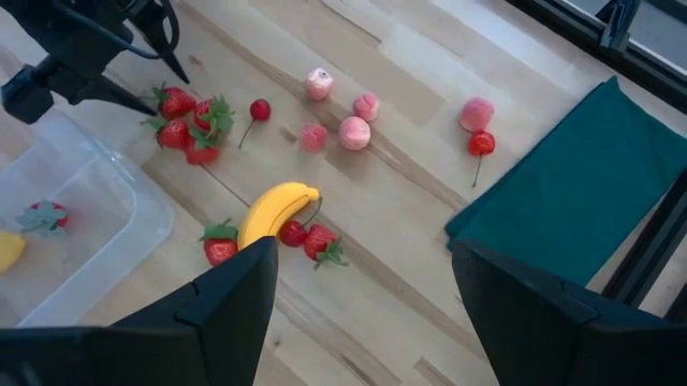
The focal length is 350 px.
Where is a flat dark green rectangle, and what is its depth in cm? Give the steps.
Location: (569, 182)
Edges: (528, 153), (626, 237)
Size in the image = sqrt((626 - 528)**2 + (237 - 153)**2) = 129 px
Physical size ~ 11.9 cm
Distance from the camera = focal length * physical size / size in the image = 350 * 11.9 / 129 = 32.3 cm
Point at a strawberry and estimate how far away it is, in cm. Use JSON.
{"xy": [40, 214], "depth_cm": 36.2}
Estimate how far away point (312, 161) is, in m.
0.364
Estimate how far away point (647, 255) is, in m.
0.321
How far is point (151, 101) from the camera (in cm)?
38.5
